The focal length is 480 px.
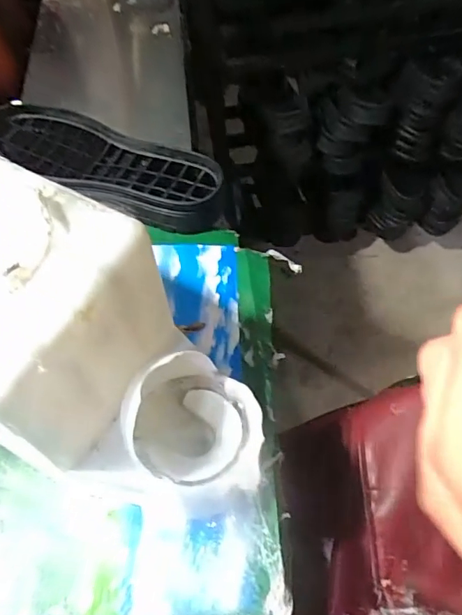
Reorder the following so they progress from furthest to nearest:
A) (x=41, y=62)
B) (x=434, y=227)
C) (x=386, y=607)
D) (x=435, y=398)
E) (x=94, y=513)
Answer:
(x=434, y=227) → (x=41, y=62) → (x=386, y=607) → (x=94, y=513) → (x=435, y=398)

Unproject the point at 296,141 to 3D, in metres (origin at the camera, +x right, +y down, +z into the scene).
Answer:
(0.138, -0.347, 1.034)

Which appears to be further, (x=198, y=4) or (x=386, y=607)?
(x=198, y=4)

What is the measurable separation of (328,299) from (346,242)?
0.231 metres

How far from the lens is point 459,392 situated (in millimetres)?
158

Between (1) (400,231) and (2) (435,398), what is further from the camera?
(1) (400,231)

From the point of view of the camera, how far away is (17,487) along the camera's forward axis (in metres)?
0.350

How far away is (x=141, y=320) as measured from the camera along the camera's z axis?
1.074ft

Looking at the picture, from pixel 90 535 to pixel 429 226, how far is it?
117.1cm

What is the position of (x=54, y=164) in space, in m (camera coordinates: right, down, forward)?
(-0.195, -0.158, 0.553)

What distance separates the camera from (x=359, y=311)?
1.303 metres

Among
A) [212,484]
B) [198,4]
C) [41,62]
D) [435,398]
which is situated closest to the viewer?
[435,398]

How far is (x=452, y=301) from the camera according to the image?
127.8cm

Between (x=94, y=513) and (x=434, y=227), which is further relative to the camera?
(x=434, y=227)

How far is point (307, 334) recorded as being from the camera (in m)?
1.248

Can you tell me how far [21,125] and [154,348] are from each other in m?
0.390

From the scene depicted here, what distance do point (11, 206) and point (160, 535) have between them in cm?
23.5

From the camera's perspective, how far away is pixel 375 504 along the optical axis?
418mm

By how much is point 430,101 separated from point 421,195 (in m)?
0.253

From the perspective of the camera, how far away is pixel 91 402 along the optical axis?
288mm

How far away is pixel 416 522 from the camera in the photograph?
41.8 centimetres

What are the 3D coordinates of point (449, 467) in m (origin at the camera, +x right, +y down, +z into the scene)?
(0.072, 0.053, 0.153)

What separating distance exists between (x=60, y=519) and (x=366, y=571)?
26.7cm
